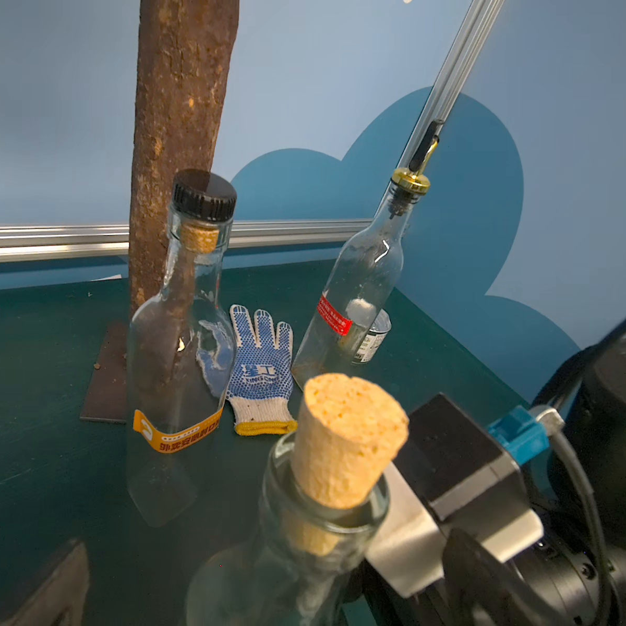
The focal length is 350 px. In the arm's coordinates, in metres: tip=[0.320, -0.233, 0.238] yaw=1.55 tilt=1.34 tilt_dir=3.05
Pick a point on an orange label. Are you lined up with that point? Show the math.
Orange label: pixel (179, 438)
Where the gripper would land if lowered straight down: below the image
Gap right in the image ≈ -0.029 m
Gap up in the image ≈ 0.091 m
Image right, in the arm's axes = (cos(yaw), sin(yaw)) = (cos(1.55), sin(1.55)) = (0.021, 1.000)
Image up, in the arm's axes = (-sin(yaw), cos(yaw)) = (-1.000, 0.021)
Move = gap right × image right + gap up × image up = -0.029 × (0.021, 1.000) + 0.091 × (-1.000, 0.021) = (-0.092, -0.027) m
Target = tip + move = (0.320, -0.233) + (-0.092, -0.027) = (0.228, -0.260) m
Length of the move = √((-0.092)² + (-0.027)²) = 0.096 m
Lined up (within 0.02 m)? 0.096 ≥ 0.02, so no
